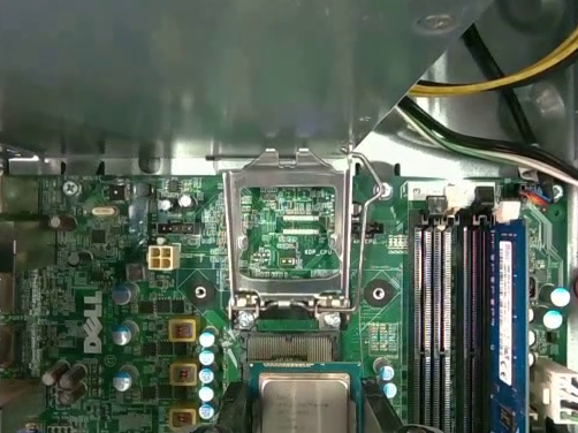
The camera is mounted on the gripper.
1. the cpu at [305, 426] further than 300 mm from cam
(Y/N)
N
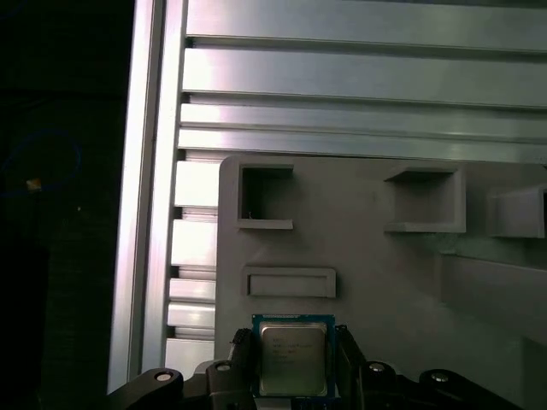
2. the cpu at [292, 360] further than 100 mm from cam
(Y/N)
Y
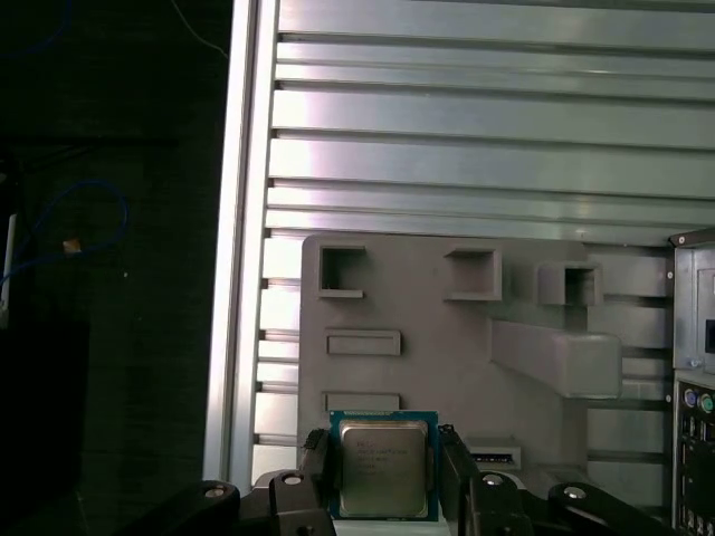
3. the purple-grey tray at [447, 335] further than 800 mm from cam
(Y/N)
N
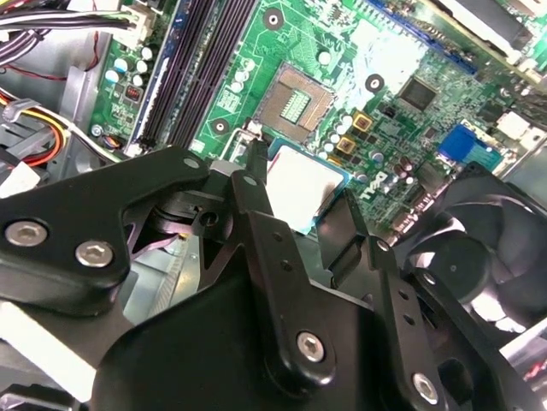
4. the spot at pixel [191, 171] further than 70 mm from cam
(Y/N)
Y
